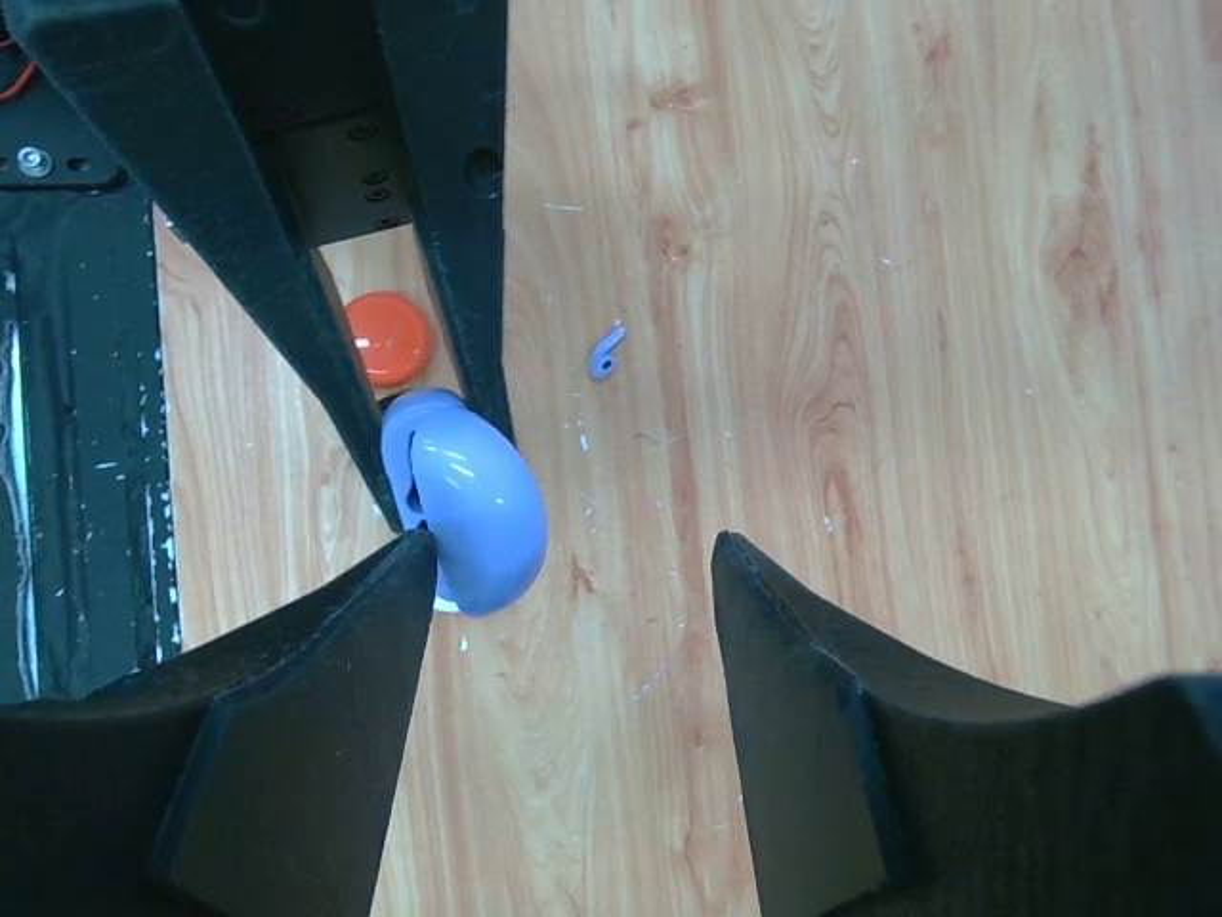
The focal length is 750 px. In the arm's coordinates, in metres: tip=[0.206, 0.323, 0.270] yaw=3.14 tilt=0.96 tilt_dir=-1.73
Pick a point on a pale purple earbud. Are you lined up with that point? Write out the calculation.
Pale purple earbud: pixel (461, 478)
Going straight down, the gripper lands at: (567, 549)
Gap right in the picture ≈ -0.023 m
Gap up in the picture ≈ 0.014 m
Picture right, in the arm's axes = (cos(yaw), sin(yaw)) = (cos(3.14), sin(3.14)) = (-1.000, 0.002)
Picture up, in the arm's axes = (-sin(yaw), cos(yaw)) = (-0.002, -1.000)
Move = gap right · picture right + gap up · picture up = -0.023 · (-1.000, 0.002) + 0.014 · (-0.002, -1.000) = (0.023, -0.014) m
Target = tip + move = (0.206, 0.323) + (0.023, -0.014) = (0.229, 0.309) m
Length of the move = √(0.023² + (-0.014)²) = 0.027 m
Lined up (within 0.02 m)? 0.027 ≥ 0.02, so no
